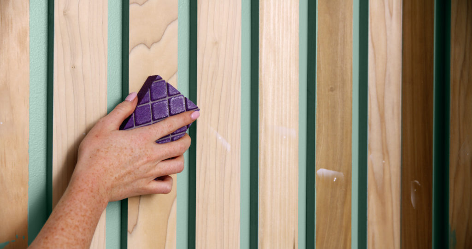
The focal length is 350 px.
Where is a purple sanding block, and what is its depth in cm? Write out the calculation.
Pixel: (159, 107)
Opposite edges: (121, 124), (189, 99)
Size in pixels = sqrt((189 - 121)^2 + (124 - 99)^2) = 72 px
Actual size: about 8.8 cm
Depth = focal length * actual size / size in pixels = 350 * 8.8 / 72 = 42.8 cm
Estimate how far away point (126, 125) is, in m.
0.415
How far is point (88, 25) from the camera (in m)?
0.432
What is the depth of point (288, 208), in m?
0.521
